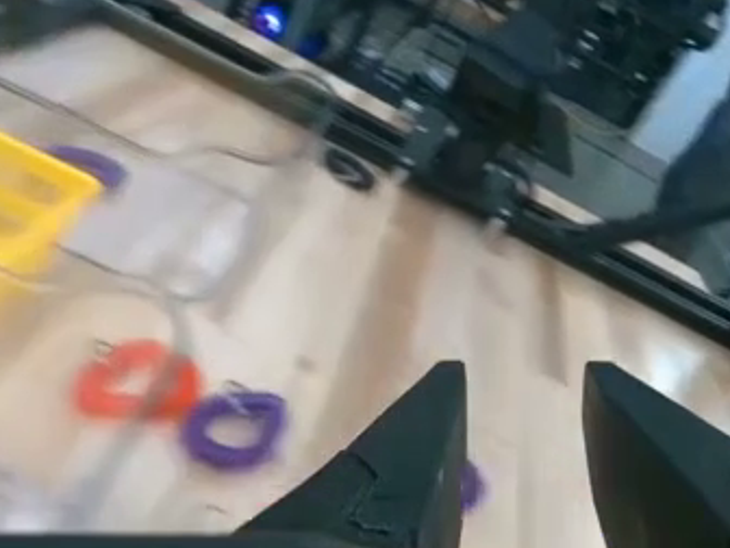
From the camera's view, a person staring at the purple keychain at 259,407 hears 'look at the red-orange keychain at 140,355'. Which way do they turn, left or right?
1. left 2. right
1.
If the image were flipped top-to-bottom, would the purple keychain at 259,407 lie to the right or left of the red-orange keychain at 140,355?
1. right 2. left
1.
